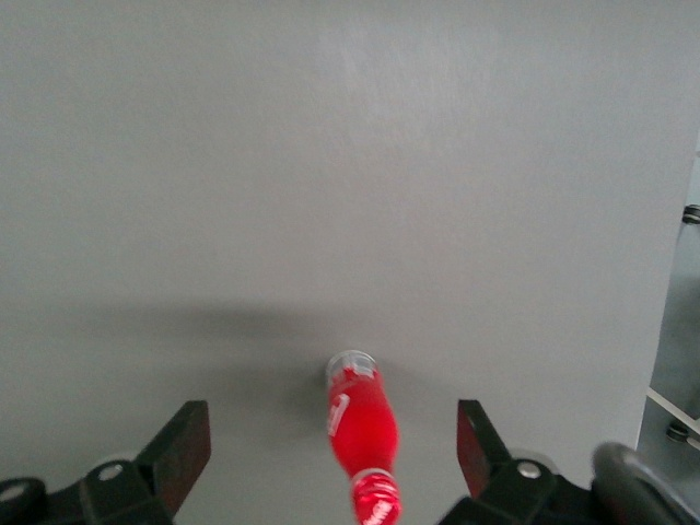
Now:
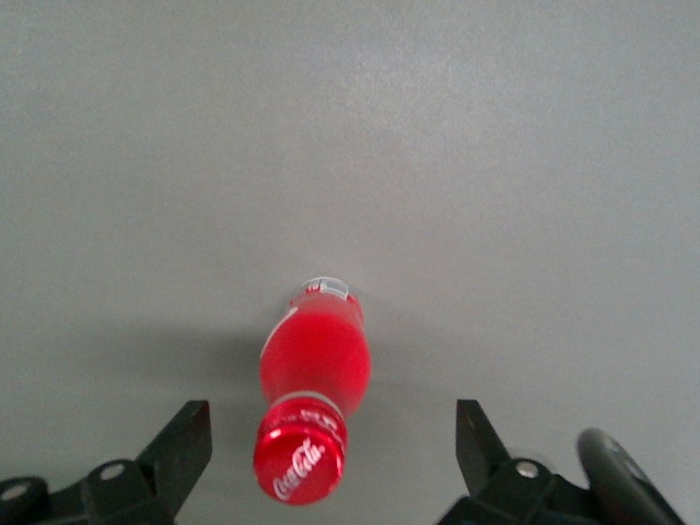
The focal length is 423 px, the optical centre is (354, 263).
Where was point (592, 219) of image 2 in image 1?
[535, 297]
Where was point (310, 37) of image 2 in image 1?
[328, 189]
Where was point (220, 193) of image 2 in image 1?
[269, 302]
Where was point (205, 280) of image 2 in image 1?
[262, 364]
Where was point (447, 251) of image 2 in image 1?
[434, 328]
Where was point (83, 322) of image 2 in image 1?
[175, 401]
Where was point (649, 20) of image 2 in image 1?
[566, 159]
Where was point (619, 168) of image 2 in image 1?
[552, 261]
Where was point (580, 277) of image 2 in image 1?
[529, 338]
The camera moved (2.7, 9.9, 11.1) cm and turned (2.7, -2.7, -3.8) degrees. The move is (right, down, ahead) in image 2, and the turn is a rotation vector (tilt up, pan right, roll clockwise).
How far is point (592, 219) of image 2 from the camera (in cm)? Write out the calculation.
Same point in image 1: (535, 297)
Lens distortion: small
Without the rotation = (535, 297) rotated by (-2.7, 2.7, 3.8) degrees = (557, 331)
Disparity in y = 331 - 219 = 112 px
Pixels from centre = 331 - 263 = 68 px
Depth = (focal length * move down - pixels from centre * move ahead) / disparity = (423 * 9.9 - 68 * 11.1) / 112 = (4187.7 - 754.8) / 112 = 3432.9 / 112 = 30.7 cm
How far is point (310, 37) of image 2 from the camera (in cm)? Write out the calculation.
Same point in image 1: (328, 189)
Lens distortion: small
Without the rotation = (328, 189) rotated by (-2.7, 2.7, 3.8) degrees = (352, 209)
Disparity in y = 209 - 37 = 172 px
Pixels from centre = 209 - 263 = -54 px
Depth = (focal length * move down - pixels from centre * move ahead) / disparity = (423 * 9.9 - (-54) * 11.1) / 172 = (4187.7 - (-599.4)) / 172 = 4787.1 / 172 = 27.8 cm
